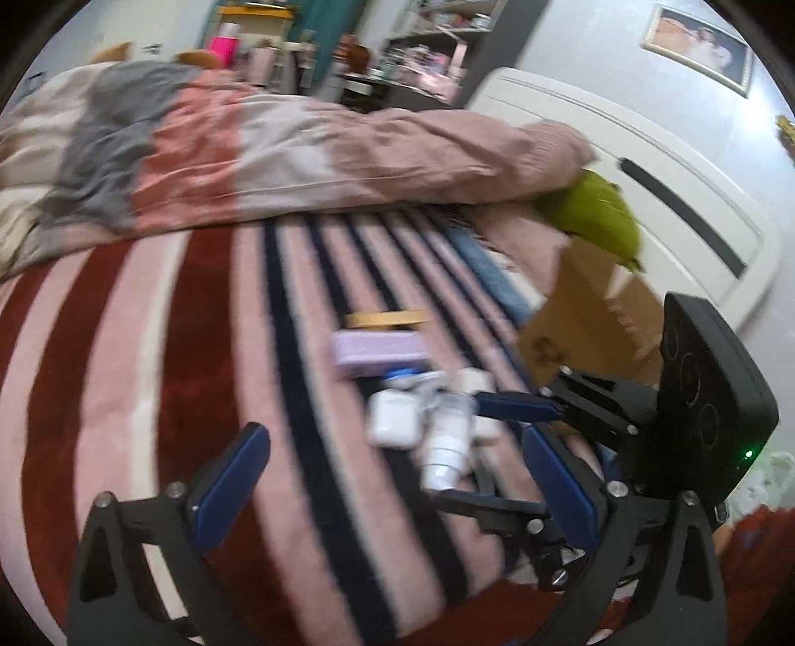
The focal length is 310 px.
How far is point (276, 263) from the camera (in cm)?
35.1
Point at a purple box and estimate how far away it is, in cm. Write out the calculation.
Pixel: (362, 353)
Edge pixels: (332, 353), (428, 353)
Apparent size = 428 − 332 = 96 px
True size ≈ 9.2 cm
Distance = focal length × true size / apparent size = 310 × 9.2 / 96 = 29.7 cm
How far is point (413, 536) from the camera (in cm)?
19.3
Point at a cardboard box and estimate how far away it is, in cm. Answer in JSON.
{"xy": [600, 321], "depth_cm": 25.7}
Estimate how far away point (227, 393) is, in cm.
21.5
